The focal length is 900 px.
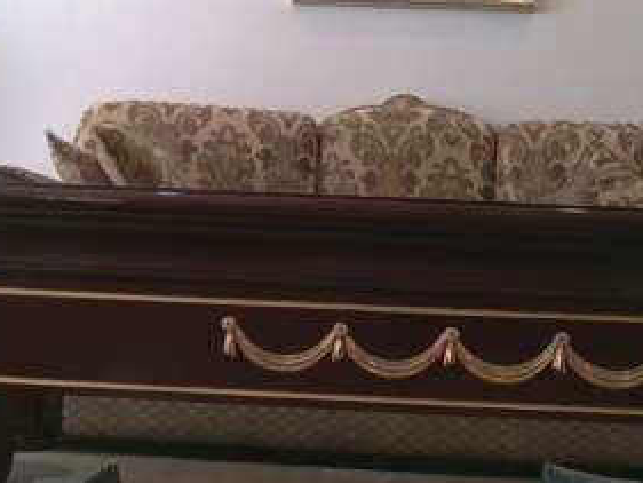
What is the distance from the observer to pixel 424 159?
2703 mm

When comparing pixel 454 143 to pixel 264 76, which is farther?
pixel 264 76

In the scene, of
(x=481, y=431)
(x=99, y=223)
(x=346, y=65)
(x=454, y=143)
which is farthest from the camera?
(x=346, y=65)

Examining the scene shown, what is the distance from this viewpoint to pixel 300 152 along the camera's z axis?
2714mm

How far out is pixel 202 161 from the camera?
2675 millimetres

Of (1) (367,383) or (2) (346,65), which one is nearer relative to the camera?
(1) (367,383)

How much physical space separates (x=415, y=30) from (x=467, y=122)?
44.1cm

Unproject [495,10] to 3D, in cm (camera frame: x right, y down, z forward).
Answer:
(57.3, -76.3, 302.0)

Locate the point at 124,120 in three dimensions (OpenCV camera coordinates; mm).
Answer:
(-595, -365, 2706)

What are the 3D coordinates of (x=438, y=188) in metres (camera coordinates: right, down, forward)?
(0.337, -0.151, 2.634)

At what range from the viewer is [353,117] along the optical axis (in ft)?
9.108

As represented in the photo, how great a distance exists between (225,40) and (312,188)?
0.684 m

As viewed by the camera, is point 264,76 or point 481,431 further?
point 264,76

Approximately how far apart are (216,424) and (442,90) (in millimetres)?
1478

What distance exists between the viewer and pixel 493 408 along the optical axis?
2.914ft

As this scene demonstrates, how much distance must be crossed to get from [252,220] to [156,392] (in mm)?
199

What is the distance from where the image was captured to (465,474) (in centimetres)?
204.4

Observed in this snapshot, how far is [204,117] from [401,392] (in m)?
1.965

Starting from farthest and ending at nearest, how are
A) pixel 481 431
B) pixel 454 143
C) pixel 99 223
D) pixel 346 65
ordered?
pixel 346 65 > pixel 454 143 > pixel 481 431 > pixel 99 223

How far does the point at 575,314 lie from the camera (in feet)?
2.920

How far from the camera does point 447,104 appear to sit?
3.006 metres

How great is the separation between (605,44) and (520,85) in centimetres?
30.7

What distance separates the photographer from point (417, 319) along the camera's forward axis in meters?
0.893
